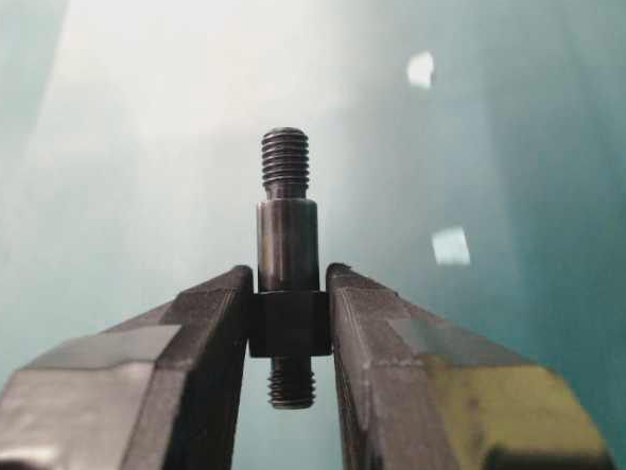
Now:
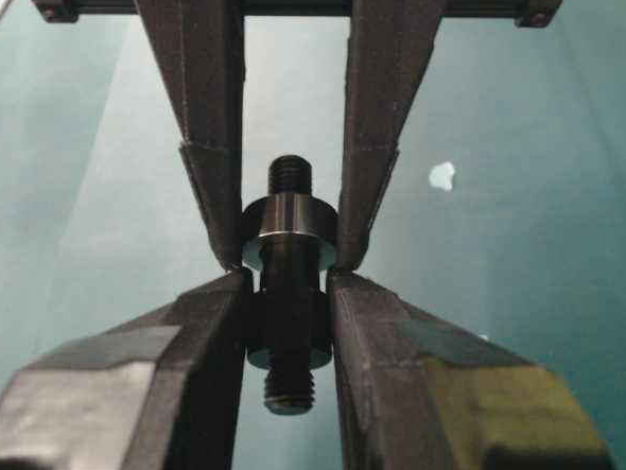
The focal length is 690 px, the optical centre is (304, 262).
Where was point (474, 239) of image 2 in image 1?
[454, 133]
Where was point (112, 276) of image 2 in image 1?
[83, 183]
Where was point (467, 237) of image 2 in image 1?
[446, 131]
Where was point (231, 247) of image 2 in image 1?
moved
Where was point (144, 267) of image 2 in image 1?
[116, 173]
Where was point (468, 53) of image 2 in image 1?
out of view
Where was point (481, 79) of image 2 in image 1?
out of view
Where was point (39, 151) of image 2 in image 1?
[2, 58]
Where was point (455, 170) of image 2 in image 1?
[435, 64]
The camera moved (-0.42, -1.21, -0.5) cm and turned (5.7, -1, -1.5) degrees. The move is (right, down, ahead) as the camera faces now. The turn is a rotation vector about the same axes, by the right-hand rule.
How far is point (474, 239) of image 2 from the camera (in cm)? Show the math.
Match in image 1: (454, 133)
Lens distortion: small
Corrected for the turn = (454, 133) rotated by (-5.7, 1, 1.5) degrees = (467, 207)
Shift in y = 207 - 239 = -32 px
Pixels from centre = 207 - 262 = -55 px
Depth = (focal length * move down - pixels from centre * move ahead) / shift = (690 * (-1.21) - (-55) * (-0.5)) / (-32) = (-834.9 - 27.5) / (-32) = -862.4 / (-32) = 26.9 cm
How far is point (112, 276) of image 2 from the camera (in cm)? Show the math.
Match in image 1: (83, 183)
Lens distortion: small
Corrected for the turn = (83, 183) rotated by (-5.7, 1, 1.5) degrees = (99, 247)
Shift in y = 247 - 276 = -29 px
Pixels from centre = 247 - 262 = -15 px
Depth = (focal length * move down - pixels from centre * move ahead) / shift = (690 * (-1.21) - (-15) * (-0.5)) / (-29) = (-834.9 - 7.5) / (-29) = -842.4 / (-29) = 29.0 cm
